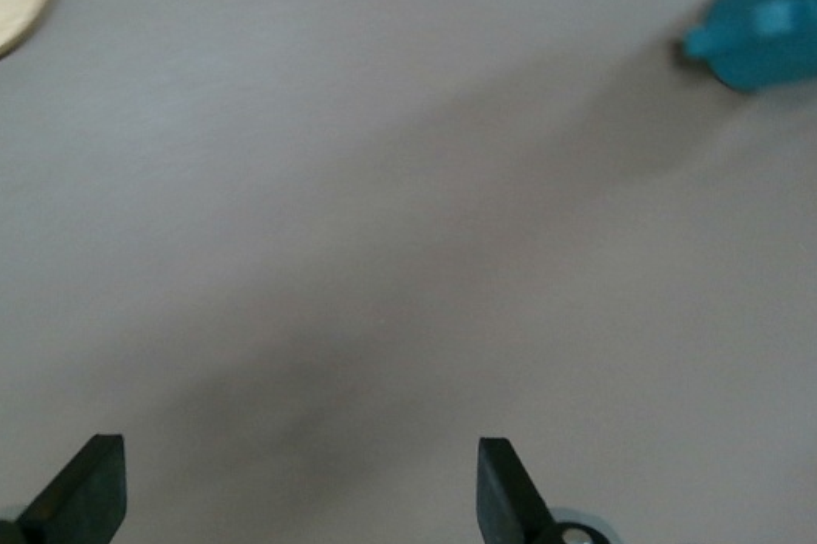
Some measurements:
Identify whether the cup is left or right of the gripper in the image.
Right.
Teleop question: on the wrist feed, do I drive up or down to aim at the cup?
Up.
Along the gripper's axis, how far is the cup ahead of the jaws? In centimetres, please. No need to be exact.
~19 centimetres.
